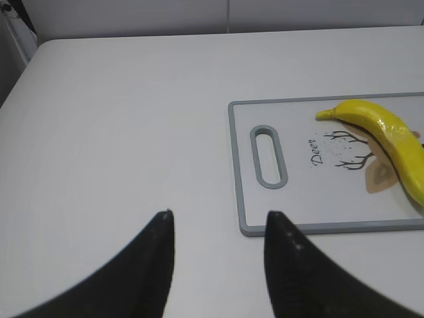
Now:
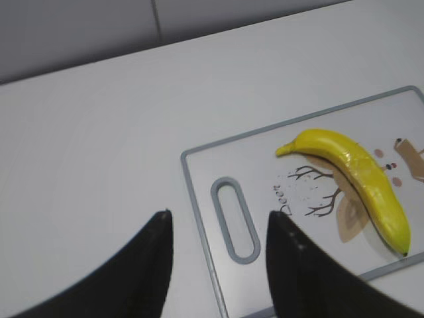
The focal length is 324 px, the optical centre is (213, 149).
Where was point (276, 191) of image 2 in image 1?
[311, 144]
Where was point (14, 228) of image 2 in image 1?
[74, 127]
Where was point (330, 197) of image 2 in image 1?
[362, 158]
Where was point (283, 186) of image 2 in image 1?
[318, 141]
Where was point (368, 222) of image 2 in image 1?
[397, 183]
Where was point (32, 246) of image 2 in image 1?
[86, 141]
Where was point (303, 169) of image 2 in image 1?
[340, 133]
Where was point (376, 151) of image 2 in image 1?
[414, 132]
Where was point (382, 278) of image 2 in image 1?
[403, 230]
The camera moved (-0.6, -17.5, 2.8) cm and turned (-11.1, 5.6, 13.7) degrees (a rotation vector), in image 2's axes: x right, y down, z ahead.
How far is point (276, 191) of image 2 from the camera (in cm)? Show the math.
In image 1: (311, 144)
Lens distortion: small
Corrected for the turn = (311, 144) rotated by (11.1, -5.6, -13.7) degrees = (268, 62)
Parallax in y = 62 - 191 = -129 px
Pixels from centre = 62 - 149 = -87 px
Depth = (focal length * move down - pixels from centre * move ahead) / parallax = (324 * (-17.5) - (-87) * 2.8) / (-129) = (-5670 - (-243.6)) / (-129) = -5426.4 / (-129) = 42.1 cm
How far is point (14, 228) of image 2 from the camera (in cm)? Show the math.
In image 1: (74, 127)
Lens distortion: small
Corrected for the turn = (74, 127) rotated by (11.1, -5.6, -13.7) degrees = (22, 101)
Parallax in y = 101 - 228 = -127 px
Pixels from centre = 101 - 149 = -48 px
Depth = (focal length * move down - pixels from centre * move ahead) / parallax = (324 * (-17.5) - (-48) * 2.8) / (-127) = (-5670 - (-134.4)) / (-127) = -5535.6 / (-127) = 43.6 cm
